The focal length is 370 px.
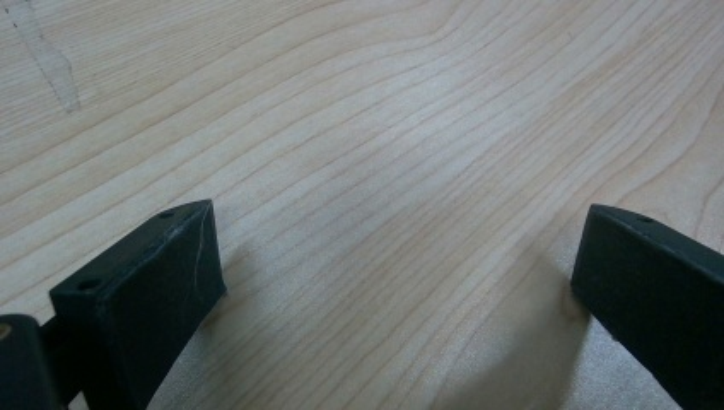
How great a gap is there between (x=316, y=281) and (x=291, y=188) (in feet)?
0.094

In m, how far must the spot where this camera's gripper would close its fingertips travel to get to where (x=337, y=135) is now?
0.034

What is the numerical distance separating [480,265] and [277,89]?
8.6cm

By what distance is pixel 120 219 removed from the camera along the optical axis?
0.106 meters

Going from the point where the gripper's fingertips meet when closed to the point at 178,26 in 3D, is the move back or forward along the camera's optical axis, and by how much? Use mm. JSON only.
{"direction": "forward", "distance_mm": 23}

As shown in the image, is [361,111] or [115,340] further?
[361,111]

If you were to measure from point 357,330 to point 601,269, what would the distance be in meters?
0.058

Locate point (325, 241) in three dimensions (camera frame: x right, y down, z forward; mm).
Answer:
(-10, 10, 104)

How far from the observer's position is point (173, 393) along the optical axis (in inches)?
3.47

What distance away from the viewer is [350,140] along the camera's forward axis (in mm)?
116

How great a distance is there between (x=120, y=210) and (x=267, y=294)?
2.01 inches

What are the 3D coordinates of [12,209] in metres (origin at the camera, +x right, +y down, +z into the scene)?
(-0.101, 0.001, 0.107)

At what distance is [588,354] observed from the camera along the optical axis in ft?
0.303

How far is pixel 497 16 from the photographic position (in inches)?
5.47

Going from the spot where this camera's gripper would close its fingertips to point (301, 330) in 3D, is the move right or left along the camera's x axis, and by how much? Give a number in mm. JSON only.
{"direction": "left", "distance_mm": 25}

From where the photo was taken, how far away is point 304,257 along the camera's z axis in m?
0.102

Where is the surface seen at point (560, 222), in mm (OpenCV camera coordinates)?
(57, 5, 106)

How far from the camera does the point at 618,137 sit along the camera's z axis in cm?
11.7

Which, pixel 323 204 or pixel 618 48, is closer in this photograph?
pixel 323 204

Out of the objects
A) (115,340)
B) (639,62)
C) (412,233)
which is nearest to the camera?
(115,340)

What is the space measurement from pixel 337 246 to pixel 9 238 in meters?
0.092

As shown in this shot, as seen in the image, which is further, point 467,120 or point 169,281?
point 467,120

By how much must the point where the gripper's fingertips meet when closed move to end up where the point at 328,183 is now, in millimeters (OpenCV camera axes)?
(-20, -14, -3)

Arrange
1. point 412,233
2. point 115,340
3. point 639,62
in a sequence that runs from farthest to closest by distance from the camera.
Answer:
point 639,62, point 412,233, point 115,340

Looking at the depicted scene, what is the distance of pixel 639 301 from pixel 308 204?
81 mm

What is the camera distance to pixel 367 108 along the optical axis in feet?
0.399

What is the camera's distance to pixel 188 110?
121 millimetres
